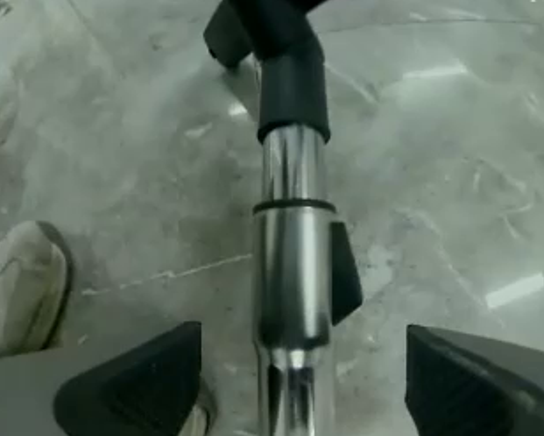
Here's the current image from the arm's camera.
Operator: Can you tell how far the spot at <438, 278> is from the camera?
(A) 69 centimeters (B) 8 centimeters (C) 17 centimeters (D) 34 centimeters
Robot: (C)
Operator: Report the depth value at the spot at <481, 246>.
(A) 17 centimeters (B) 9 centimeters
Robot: (A)
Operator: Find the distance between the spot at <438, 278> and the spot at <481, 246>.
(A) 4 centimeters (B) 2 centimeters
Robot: (A)
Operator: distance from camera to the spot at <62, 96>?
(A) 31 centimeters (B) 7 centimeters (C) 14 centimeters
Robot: (A)
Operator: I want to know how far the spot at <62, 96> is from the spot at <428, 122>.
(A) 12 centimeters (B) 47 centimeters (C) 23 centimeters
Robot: (B)
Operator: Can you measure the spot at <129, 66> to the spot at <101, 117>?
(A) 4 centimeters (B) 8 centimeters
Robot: (B)
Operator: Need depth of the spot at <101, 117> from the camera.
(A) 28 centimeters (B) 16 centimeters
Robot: (A)
